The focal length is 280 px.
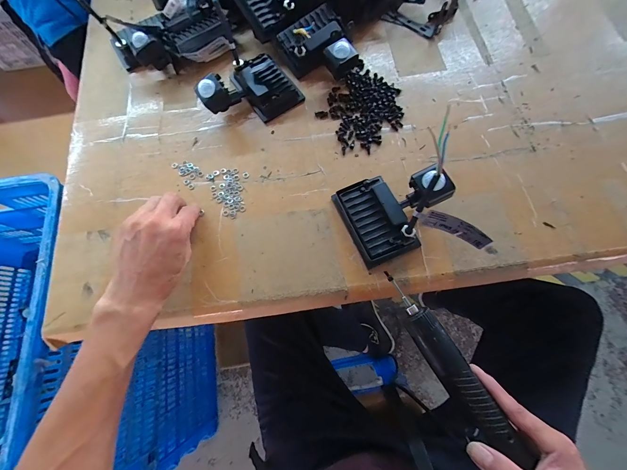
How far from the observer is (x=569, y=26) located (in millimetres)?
456

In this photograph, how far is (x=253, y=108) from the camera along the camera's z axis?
43.0cm

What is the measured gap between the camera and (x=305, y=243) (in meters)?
0.36

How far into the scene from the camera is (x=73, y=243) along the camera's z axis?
1.224 feet

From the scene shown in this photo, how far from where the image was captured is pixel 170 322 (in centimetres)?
34.5

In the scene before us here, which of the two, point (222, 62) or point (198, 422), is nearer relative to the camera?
point (222, 62)

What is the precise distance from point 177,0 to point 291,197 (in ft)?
1.23

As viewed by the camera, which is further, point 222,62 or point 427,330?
point 222,62

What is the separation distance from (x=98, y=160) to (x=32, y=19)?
0.68 m

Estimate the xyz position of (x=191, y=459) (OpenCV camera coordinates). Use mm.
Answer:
(-431, 793, 989)

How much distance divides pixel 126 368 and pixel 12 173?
178.8cm

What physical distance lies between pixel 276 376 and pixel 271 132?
40.5 cm

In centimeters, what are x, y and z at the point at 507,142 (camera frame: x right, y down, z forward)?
(27.1, -12.9, 39.3)

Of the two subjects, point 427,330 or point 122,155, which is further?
point 122,155

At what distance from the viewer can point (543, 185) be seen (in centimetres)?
37.7

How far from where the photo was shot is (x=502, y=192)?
1.212 ft

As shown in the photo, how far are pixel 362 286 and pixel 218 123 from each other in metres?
0.32

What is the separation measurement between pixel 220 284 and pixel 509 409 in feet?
1.11

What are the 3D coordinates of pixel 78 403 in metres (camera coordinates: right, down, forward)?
(-0.206, 0.149, 0.247)

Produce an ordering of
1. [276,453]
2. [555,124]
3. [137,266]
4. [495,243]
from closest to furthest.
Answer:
[137,266], [495,243], [555,124], [276,453]

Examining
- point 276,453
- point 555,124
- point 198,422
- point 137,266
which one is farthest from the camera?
point 198,422

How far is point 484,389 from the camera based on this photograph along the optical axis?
11.28 inches

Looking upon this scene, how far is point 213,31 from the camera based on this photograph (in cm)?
41.9
